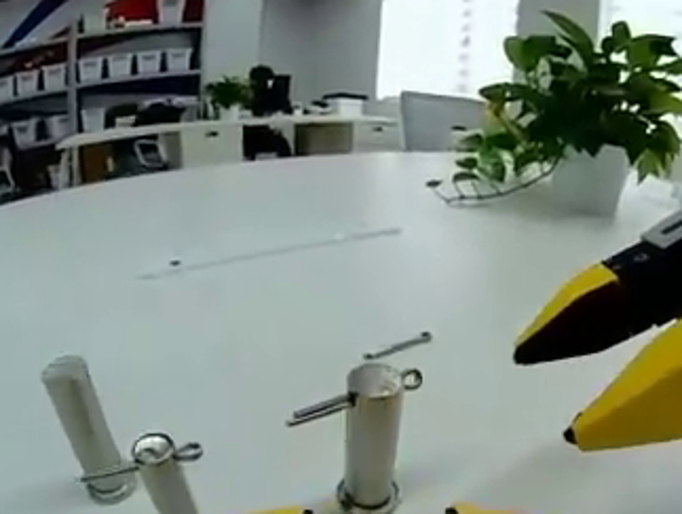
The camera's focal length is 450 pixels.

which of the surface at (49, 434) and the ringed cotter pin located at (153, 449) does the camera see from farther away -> The surface at (49, 434).
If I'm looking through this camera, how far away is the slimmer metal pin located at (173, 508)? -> About 11.5 cm.
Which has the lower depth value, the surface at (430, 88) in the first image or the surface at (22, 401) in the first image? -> The surface at (22, 401) in the first image.
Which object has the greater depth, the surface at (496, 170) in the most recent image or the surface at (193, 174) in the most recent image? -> The surface at (193, 174) in the most recent image.
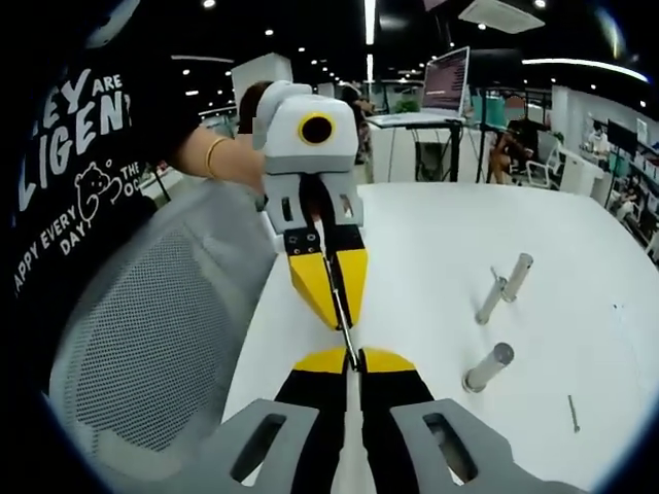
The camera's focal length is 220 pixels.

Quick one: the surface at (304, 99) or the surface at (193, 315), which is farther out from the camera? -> The surface at (193, 315).
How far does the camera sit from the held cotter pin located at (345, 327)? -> About 11.6 cm.
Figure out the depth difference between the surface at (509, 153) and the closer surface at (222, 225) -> About 119.4 cm.
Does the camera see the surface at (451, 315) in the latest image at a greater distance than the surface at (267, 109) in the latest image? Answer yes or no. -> Yes.
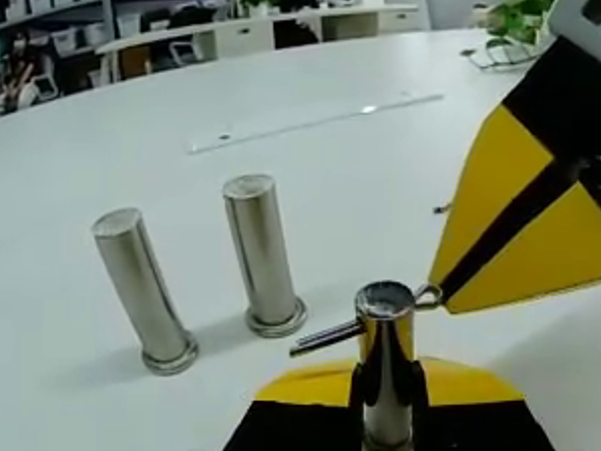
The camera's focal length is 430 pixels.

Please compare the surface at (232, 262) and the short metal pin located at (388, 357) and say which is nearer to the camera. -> The short metal pin located at (388, 357).
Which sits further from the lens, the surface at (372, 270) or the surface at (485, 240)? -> The surface at (372, 270).
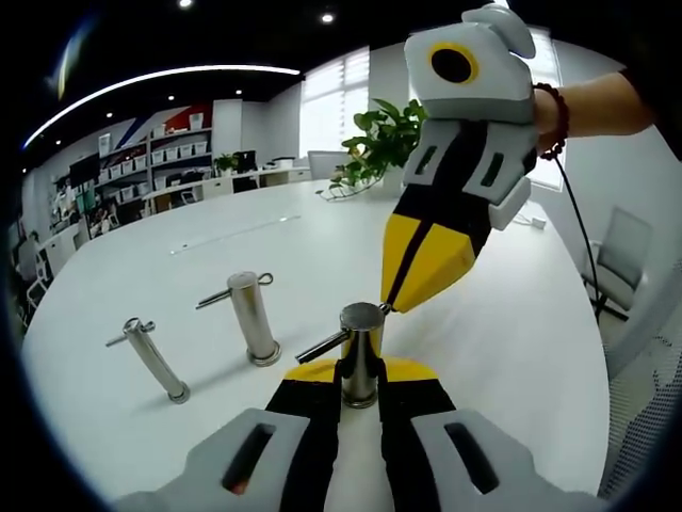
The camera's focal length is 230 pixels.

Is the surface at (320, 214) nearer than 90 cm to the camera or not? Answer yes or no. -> Yes.
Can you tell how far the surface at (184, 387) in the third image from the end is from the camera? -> About 14.4 cm.
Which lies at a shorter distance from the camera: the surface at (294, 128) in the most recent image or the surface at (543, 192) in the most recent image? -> The surface at (543, 192) in the most recent image.
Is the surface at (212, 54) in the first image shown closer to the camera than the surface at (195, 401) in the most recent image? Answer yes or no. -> No.
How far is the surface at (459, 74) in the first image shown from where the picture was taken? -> About 339.5 cm.
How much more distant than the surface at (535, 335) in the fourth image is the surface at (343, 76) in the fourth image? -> About 268.3 cm.
